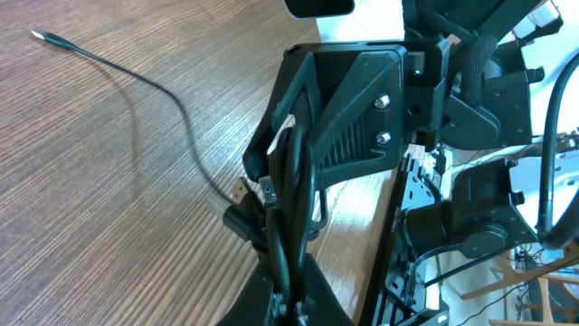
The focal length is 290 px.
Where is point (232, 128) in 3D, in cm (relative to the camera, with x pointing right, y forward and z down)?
(-6.5, 33.0, -4.0)

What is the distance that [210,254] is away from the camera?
265mm

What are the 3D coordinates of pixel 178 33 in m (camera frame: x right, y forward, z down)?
(-0.128, 0.335, -0.150)

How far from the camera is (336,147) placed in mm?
140

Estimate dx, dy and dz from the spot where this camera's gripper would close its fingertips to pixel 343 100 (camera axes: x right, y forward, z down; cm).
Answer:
(2.6, 4.0, -6.3)

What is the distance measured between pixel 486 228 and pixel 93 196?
1.182 ft

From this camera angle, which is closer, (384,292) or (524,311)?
(384,292)

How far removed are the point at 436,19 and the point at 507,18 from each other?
4.3 cm

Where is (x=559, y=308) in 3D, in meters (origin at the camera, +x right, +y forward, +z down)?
(1.842, 1.991, 0.987)

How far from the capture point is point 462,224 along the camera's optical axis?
314mm

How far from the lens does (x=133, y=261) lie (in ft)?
0.75

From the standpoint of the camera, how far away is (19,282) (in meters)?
0.19

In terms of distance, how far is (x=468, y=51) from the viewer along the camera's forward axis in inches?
7.86

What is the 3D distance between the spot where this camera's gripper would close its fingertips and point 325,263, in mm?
257

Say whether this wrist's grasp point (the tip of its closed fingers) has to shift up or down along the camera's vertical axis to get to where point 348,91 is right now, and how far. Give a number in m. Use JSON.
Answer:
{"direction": "up", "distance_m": 0.067}

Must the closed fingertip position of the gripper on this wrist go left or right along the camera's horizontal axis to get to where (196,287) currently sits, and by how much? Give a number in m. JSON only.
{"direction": "left", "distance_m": 0.079}

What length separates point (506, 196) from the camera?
10.99 inches

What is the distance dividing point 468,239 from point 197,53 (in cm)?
36.5

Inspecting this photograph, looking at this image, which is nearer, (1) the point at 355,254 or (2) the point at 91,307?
(2) the point at 91,307

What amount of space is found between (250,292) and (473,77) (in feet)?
0.70

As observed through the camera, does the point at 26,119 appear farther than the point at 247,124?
No

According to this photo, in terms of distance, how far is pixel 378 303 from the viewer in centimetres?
33.6

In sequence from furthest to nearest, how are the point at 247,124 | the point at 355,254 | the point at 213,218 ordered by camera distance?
the point at 355,254
the point at 247,124
the point at 213,218

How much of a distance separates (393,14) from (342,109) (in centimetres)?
6.8

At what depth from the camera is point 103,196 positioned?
23.4 cm

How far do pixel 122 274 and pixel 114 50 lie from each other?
209mm

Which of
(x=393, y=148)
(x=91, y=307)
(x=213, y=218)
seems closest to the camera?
(x=393, y=148)
